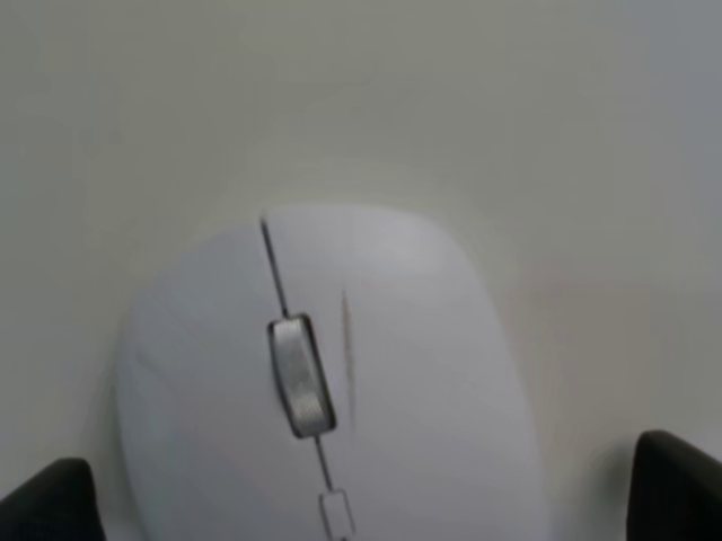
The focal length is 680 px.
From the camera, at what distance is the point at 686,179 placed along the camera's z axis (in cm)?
11.7

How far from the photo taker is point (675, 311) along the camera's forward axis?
12.5cm

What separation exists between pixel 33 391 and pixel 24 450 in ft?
0.044

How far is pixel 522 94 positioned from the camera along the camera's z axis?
11.1cm

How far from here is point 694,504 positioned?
0.330 ft

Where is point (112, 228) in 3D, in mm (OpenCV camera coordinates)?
(-42, -8, 117)

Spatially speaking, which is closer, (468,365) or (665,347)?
(468,365)

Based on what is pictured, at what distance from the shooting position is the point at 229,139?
0.369 feet

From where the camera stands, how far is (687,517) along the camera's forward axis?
10.3 centimetres

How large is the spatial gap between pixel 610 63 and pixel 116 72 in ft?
0.258

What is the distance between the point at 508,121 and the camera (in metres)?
0.113

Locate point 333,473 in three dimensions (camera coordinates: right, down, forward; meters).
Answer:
(-0.004, 0.028, 0.097)

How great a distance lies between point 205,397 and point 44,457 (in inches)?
2.15

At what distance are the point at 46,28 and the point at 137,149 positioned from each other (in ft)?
0.072

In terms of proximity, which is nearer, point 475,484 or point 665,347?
point 475,484

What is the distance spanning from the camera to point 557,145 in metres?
0.114
